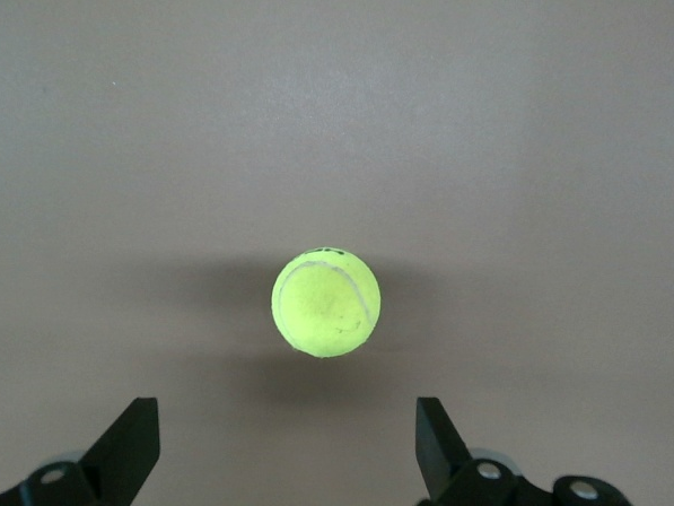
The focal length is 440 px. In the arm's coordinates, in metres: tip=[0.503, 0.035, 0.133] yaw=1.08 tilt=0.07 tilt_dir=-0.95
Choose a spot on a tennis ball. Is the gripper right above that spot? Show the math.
Tennis ball: at (326, 294)
Where the gripper would land: (302, 328)
Gap right in the picture ≈ 0.014 m
Gap up in the picture ≈ 0.020 m
Picture right, in the arm's axes = (cos(yaw), sin(yaw)) = (cos(1.08), sin(1.08)) = (0.471, 0.882)
Picture up, in the arm's axes = (-sin(yaw), cos(yaw)) = (-0.882, 0.471)
Move = gap right × picture right + gap up × picture up = 0.014 × (0.471, 0.882) + 0.020 × (-0.882, 0.471) = (-0.011, 0.022) m
Target = tip + move = (0.503, 0.035) + (-0.011, 0.022) = (0.492, 0.057) m
Length of the move = √((-0.011)² + 0.022²) = 0.025 m
Lined up (within 0.02 m)? 0.025 ≥ 0.02, so no
